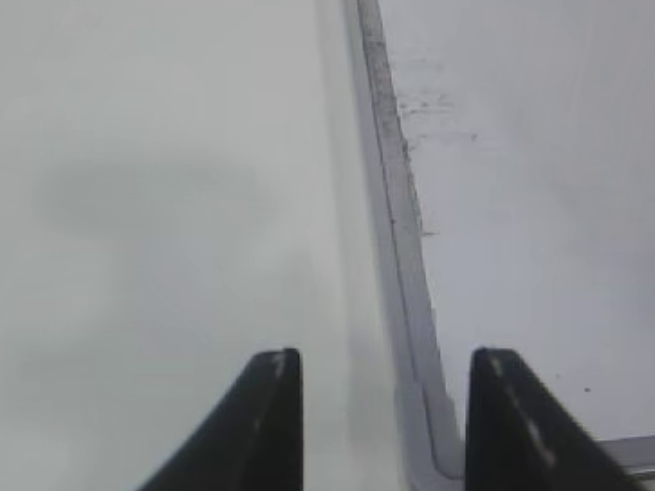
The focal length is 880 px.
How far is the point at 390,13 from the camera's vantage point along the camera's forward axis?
1.446 feet

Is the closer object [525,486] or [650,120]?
[525,486]

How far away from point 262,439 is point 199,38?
1.256ft

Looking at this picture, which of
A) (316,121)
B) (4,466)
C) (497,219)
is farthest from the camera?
(316,121)

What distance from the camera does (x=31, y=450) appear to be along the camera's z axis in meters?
0.336

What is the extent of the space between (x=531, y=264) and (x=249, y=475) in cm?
28.5

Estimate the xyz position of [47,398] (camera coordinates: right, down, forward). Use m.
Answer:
(-0.105, 0.057, 0.346)

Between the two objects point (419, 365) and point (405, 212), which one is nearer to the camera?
point (419, 365)

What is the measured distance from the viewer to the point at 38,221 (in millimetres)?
393

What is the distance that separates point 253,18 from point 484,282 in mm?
196

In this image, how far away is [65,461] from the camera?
33.3 cm

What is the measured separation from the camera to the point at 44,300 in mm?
370

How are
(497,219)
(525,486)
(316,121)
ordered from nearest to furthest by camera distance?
(525,486)
(497,219)
(316,121)

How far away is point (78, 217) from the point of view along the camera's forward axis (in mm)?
392

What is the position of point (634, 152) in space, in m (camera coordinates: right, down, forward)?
(0.135, -0.041, 0.384)

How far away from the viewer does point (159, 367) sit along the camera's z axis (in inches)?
13.80

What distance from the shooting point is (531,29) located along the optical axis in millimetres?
428

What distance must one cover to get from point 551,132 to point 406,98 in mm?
68

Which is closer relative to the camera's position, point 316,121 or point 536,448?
point 536,448

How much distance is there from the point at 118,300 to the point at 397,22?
192mm

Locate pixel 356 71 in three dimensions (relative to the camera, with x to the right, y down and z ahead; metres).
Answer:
(0.014, -0.085, 0.427)

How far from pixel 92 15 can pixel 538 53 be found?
230 millimetres

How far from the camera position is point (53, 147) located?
41.6 centimetres
